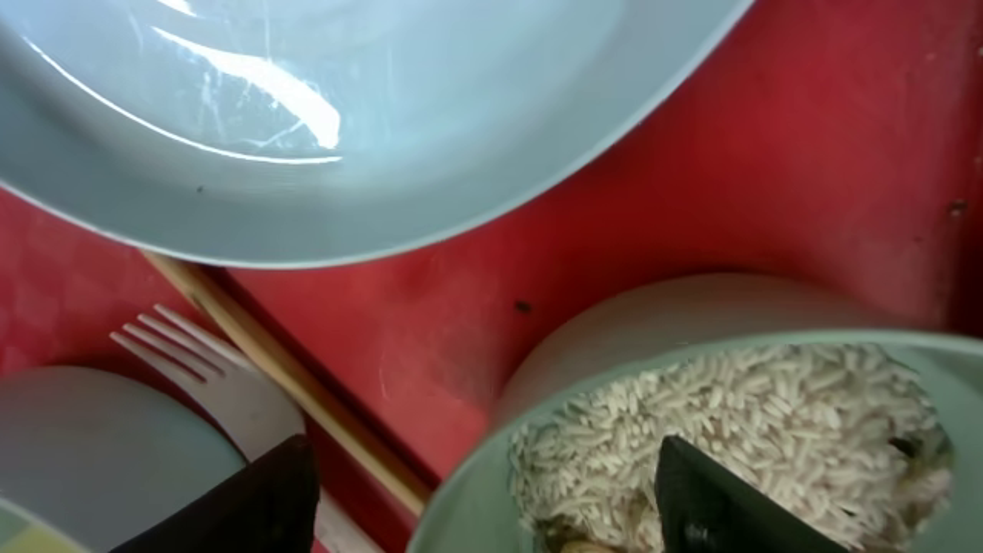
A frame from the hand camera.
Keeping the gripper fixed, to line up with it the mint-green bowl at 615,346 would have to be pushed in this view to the left.
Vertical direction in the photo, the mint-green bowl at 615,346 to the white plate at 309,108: up.
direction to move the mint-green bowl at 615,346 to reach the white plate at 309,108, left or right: left
